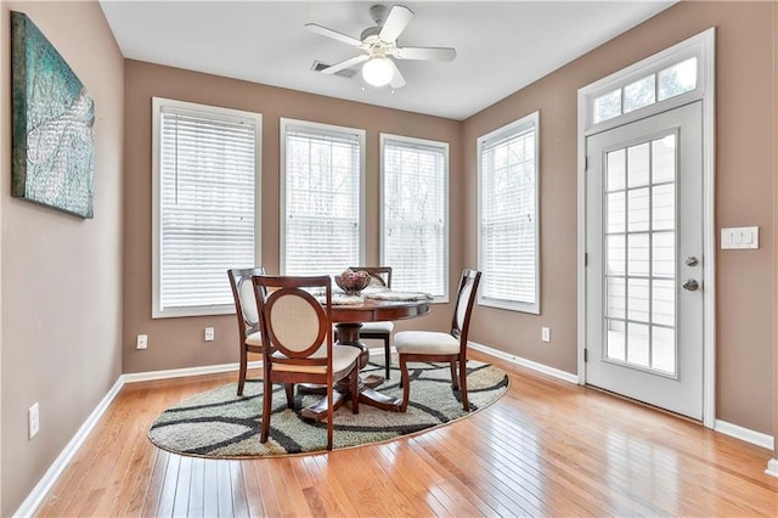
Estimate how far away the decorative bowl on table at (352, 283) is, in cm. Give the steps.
Opposite edges: (334, 280), (370, 280)
True span ≈ 26.0 cm
Span in pixels = 370 - 334 = 36 px
Focal length ≈ 410 px
Depth = focal length * true span / span in pixels = 410 * 26.0 / 36 = 296.1 cm
